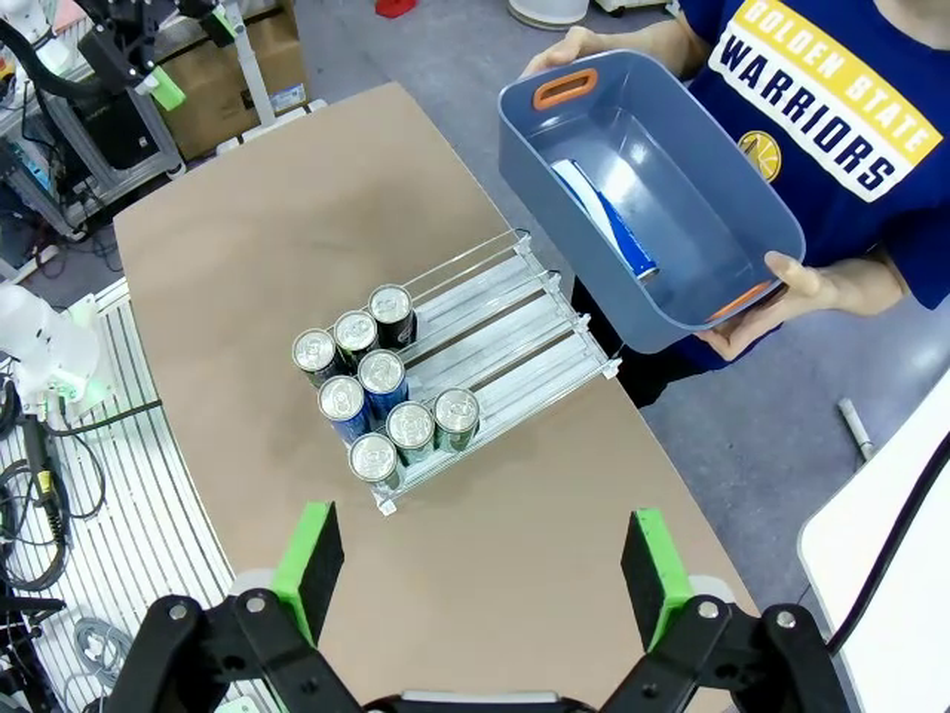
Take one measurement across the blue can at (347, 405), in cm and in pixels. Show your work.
Actual span ~ 4.8 cm
Edge pixels: (328, 418), (364, 395)
Span in pixels = sqrt((364 - 328)**2 + (418 - 395)**2) = 43 px
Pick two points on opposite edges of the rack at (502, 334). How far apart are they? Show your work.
Actual span ~ 25.9 cm
Edge pixels: (406, 283), (499, 434)
Span in pixels = sqrt((499 - 406)**2 + (434 - 283)**2) = 177 px
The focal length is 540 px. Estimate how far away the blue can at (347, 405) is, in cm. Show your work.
Depth = focal length * actual span / span in pixels = 540 * 4.8 / 43 = 60.3 cm
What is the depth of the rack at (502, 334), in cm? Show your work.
Depth = focal length * actual span / span in pixels = 540 * 25.9 / 177 = 79.0 cm
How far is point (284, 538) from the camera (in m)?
0.653
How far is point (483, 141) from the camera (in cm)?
194.5
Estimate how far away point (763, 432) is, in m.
1.690
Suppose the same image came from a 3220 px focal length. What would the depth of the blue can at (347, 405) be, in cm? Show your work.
Depth = focal length * actual span / span in pixels = 3220 * 4.8 / 43 = 359.4 cm
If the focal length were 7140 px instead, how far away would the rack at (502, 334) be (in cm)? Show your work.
Depth = focal length * actual span / span in pixels = 7140 * 25.9 / 177 = 1044.8 cm
